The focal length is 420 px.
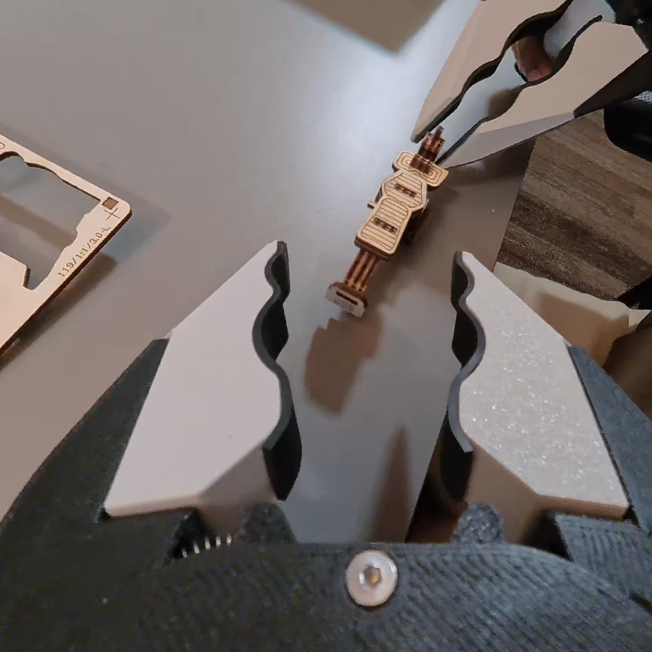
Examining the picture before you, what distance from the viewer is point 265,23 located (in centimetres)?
25.1

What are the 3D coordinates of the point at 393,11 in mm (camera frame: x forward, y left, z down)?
(282, -50, -228)

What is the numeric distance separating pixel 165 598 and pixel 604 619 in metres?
0.049

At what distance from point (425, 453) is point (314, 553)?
0.114 meters

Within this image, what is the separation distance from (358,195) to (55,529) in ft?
0.582

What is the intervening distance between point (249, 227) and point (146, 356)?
0.108m

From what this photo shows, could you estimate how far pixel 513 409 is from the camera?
2.92 inches

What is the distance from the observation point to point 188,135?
20.5 centimetres

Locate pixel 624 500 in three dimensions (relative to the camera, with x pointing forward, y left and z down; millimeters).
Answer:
(60, -45, 26)

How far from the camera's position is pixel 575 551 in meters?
0.056

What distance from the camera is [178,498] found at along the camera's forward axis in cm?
6.8

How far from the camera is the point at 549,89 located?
0.549 ft

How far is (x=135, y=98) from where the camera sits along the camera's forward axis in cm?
20.9

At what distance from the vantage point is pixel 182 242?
18.2 centimetres
